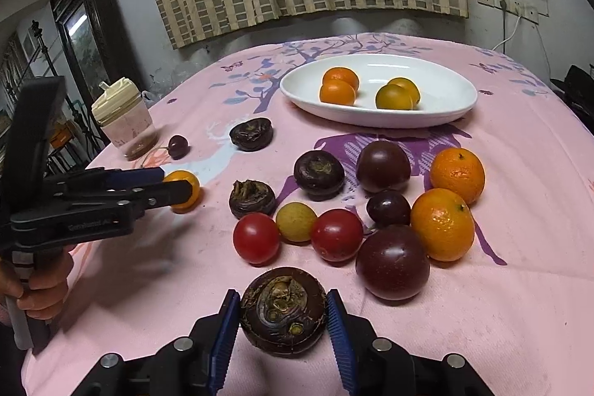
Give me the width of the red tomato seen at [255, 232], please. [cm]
Approximately 2.9 centimeters.
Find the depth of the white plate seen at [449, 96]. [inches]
Approximately 9.8 inches.
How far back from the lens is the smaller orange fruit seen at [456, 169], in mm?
Approximately 142 millimeters.
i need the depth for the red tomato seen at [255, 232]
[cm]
Approximately 15.1 centimeters.
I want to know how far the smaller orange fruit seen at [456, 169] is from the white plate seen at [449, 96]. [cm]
Approximately 20.1 centimeters.
